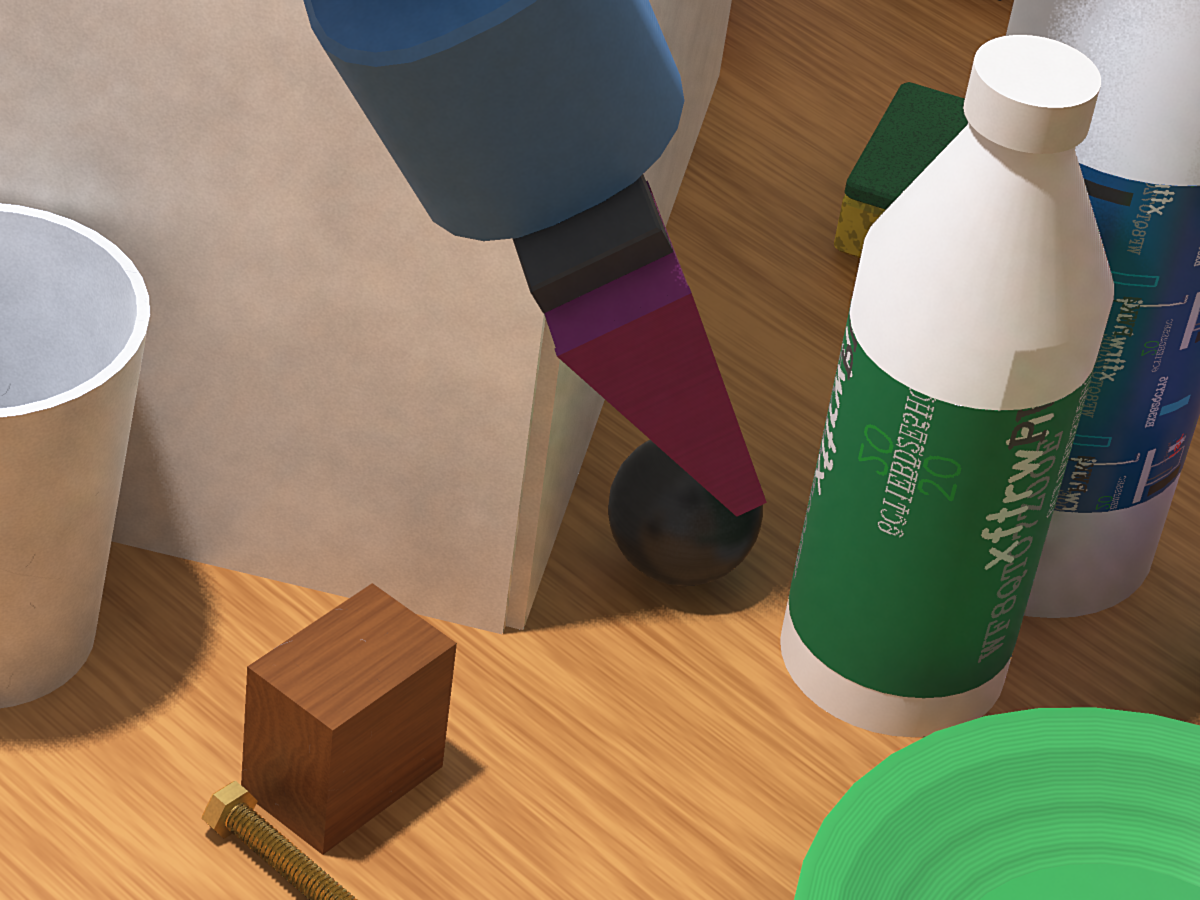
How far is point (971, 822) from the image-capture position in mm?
769

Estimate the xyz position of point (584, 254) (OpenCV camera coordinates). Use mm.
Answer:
(-2, -29, 445)

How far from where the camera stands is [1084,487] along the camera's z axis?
2.674 feet

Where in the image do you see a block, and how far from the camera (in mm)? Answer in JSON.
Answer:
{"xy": [346, 717], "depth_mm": 726}

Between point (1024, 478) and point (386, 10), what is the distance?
1.167 feet

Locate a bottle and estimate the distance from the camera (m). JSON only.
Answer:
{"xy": [954, 408], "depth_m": 0.731}

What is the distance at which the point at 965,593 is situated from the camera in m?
0.772

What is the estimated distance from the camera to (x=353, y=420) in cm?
78.1

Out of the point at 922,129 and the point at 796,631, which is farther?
the point at 922,129

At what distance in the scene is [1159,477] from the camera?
32.47 inches

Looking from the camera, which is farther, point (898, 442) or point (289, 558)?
point (289, 558)

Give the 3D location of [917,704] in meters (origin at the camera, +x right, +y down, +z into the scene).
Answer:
(0.084, 0.067, 0.797)

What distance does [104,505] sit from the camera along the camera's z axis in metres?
0.748

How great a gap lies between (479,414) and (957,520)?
0.124 meters

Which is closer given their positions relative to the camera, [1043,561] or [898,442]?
[898,442]

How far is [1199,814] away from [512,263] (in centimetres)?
22.9

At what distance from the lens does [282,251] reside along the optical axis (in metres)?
0.751

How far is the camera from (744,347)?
924 mm

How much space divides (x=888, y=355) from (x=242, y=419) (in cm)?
17.3
